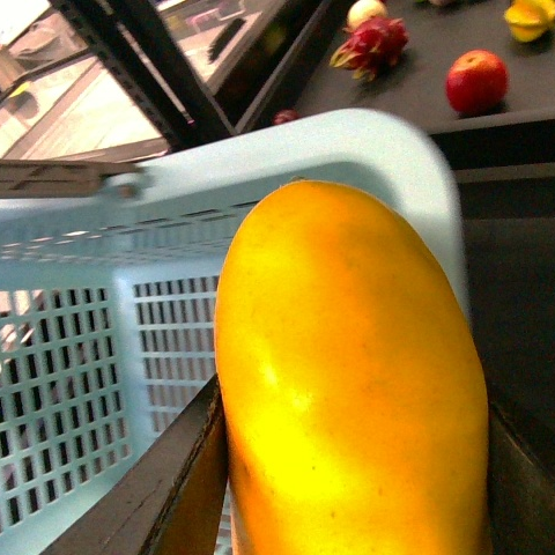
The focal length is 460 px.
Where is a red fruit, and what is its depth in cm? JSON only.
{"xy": [478, 75], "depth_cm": 69.1}
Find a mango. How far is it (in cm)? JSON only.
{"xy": [349, 369], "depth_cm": 7.0}
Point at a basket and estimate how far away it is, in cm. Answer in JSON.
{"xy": [74, 305], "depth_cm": 40.4}
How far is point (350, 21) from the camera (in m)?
1.04
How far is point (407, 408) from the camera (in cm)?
7.0
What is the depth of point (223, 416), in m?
0.08
